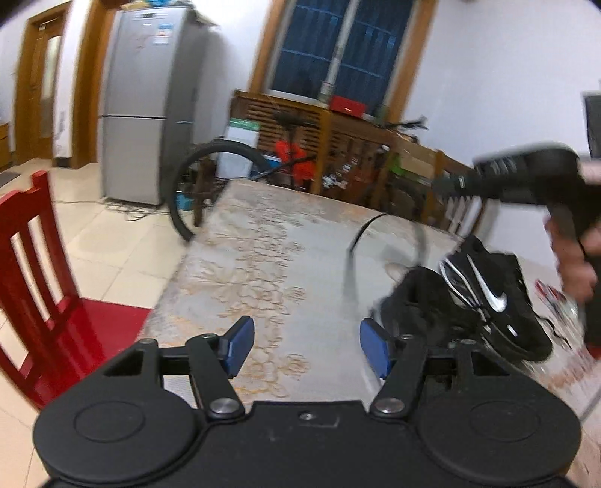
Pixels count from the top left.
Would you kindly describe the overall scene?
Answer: This is an indoor room with pale floor tiles and white walls, seen from behind a black gripper with blue-tipped fingers. A large covered table fills the middle, with black items on its right side and someone's hand holding a black device nearby. In the background are a tall refrigerator, a bicycle, wooden furniture and a window.
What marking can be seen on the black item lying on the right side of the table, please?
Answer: A white Nike swoosh.
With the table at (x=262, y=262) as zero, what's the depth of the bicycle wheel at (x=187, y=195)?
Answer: 131 centimeters
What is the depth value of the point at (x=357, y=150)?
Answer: 125 centimeters
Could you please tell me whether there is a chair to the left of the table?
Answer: Yes, there is.
